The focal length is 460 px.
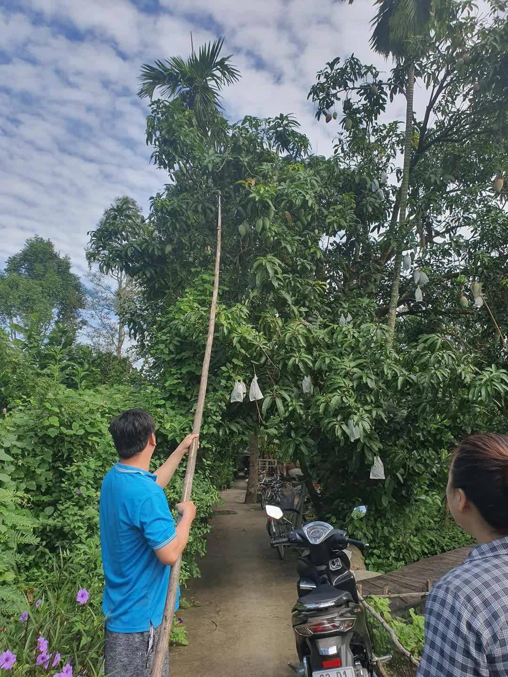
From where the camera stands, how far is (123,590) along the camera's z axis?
1577 mm

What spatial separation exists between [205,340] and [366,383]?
1.48 m

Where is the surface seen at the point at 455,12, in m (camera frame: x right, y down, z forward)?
(2.43, -3.95, 5.62)

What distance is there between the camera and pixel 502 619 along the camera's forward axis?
0.83 metres

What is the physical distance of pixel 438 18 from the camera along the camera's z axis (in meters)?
5.59

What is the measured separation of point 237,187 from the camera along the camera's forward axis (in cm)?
532

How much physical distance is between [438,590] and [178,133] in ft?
18.6

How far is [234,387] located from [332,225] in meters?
2.67

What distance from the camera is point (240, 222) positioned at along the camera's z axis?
5.29m

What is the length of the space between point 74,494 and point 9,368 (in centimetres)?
162

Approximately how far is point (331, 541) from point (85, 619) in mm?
1413

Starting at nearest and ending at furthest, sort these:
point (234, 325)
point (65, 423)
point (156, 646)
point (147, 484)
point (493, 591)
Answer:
point (493, 591) < point (156, 646) < point (147, 484) < point (65, 423) < point (234, 325)

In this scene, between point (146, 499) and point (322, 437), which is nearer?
point (146, 499)

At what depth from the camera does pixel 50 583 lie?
2.80m

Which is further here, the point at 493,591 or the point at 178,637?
the point at 178,637

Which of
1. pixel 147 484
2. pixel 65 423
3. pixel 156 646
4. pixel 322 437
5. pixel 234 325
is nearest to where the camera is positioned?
pixel 156 646

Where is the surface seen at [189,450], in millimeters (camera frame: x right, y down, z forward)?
(-294, 507, 2109)

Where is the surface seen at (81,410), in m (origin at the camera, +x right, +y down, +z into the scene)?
(-1.20, 0.50, 3.23)

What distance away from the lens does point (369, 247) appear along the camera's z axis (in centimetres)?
621

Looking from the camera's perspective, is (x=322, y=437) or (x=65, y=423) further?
(x=322, y=437)

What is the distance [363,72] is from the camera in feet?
20.8

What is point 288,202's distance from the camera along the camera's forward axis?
4.95m

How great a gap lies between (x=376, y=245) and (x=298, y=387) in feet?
8.79
